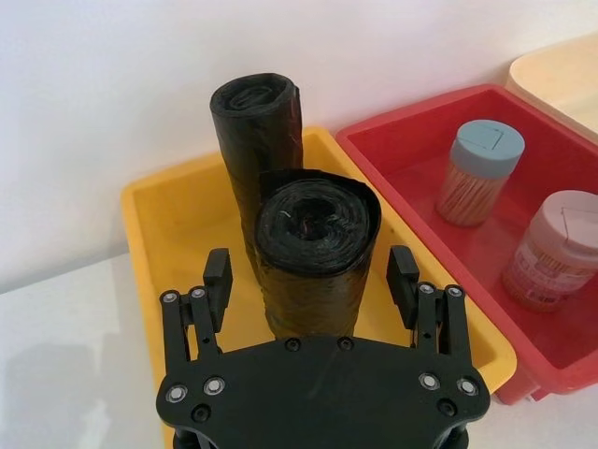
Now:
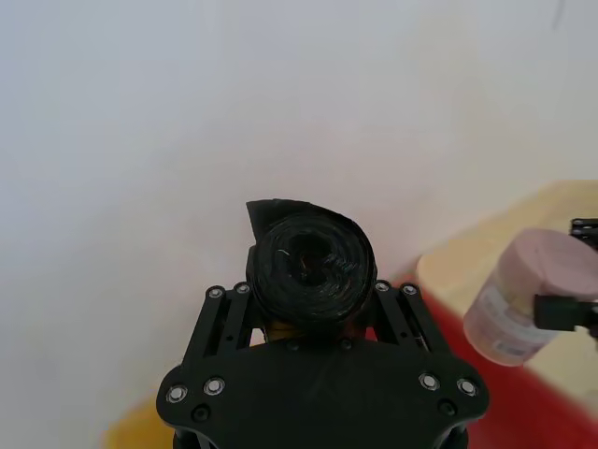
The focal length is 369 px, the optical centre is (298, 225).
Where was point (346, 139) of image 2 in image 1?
out of view
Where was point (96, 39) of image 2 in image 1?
out of view
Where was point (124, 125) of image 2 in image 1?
out of view
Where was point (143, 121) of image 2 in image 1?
out of view
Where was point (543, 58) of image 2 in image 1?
out of view
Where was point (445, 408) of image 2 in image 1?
on the gripper
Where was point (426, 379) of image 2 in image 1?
on the gripper
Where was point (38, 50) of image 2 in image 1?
out of view
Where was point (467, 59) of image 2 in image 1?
out of view
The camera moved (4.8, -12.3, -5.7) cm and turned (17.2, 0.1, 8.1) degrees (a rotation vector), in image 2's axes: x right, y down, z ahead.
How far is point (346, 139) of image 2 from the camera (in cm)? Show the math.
In image 1: out of view, so can't triangulate
Estimated depth ≈ 35.1 cm
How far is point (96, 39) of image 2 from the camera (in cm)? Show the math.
In image 1: out of view, so can't triangulate
Estimated depth ≈ 22.8 cm
